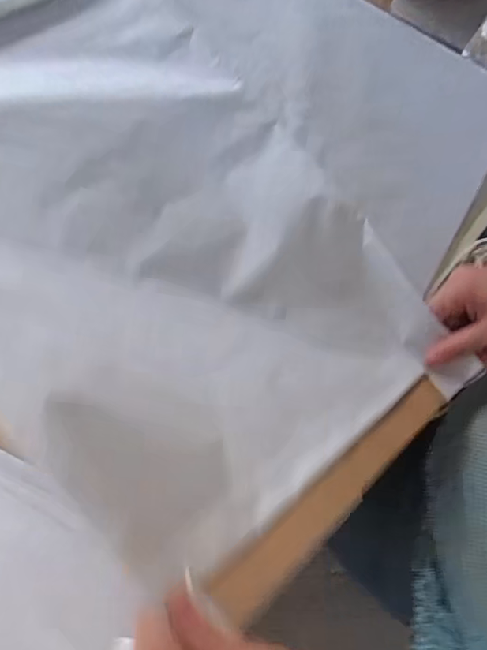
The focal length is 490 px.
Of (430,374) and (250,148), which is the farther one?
(250,148)

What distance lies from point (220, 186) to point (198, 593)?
1.087 feet

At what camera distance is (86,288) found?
0.365 meters

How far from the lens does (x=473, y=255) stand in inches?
18.66

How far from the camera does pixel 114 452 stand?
254 mm

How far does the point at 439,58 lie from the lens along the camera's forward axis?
521 mm

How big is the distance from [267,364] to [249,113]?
0.825ft

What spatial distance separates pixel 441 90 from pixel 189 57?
0.253 meters

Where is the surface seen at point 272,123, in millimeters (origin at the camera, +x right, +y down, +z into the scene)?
(31, -185, 485)

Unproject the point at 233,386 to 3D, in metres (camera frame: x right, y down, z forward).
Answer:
(-0.006, 0.047, 0.348)

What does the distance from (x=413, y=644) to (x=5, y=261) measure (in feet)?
1.670

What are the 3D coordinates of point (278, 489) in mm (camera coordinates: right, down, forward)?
(23, 105, 294)

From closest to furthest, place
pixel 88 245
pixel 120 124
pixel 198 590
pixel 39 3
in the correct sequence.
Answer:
pixel 198 590, pixel 88 245, pixel 120 124, pixel 39 3

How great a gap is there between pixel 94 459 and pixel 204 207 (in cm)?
25.2

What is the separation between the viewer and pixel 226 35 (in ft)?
1.668

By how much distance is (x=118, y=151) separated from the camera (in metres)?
0.423

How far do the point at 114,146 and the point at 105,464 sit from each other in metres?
0.277

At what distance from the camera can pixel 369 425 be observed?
0.357 m

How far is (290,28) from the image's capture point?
512 millimetres

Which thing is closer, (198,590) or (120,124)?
(198,590)

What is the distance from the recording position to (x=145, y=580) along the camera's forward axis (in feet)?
0.739

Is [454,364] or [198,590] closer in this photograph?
[198,590]

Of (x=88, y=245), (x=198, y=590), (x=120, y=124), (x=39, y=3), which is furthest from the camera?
(x=39, y=3)
